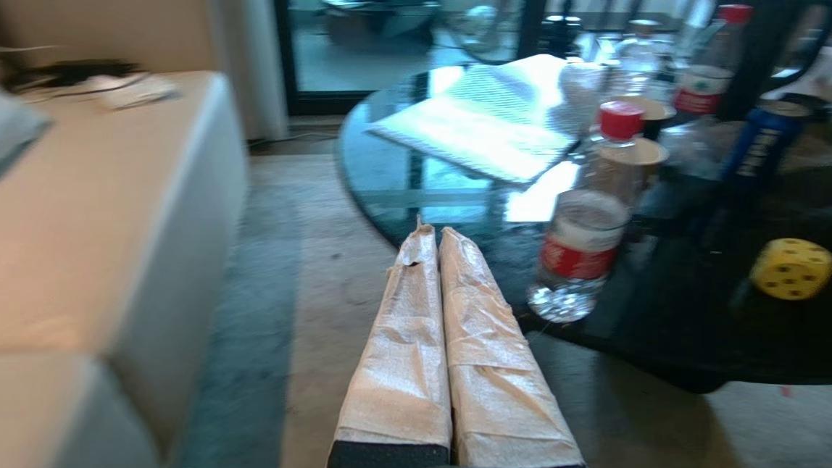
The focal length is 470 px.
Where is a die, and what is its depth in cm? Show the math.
Position in the image: (792, 268)
Edge pixels: (778, 298), (807, 241)
Span in the image = sqrt((807 - 778)^2 + (298 - 241)^2) = 64 px
True span: about 6.9 cm
Distance = focal length * true span / span in the image = 470 * 6.9 / 64 = 50.7 cm
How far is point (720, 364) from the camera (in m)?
0.443
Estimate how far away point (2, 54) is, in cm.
93.0
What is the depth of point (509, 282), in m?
0.518
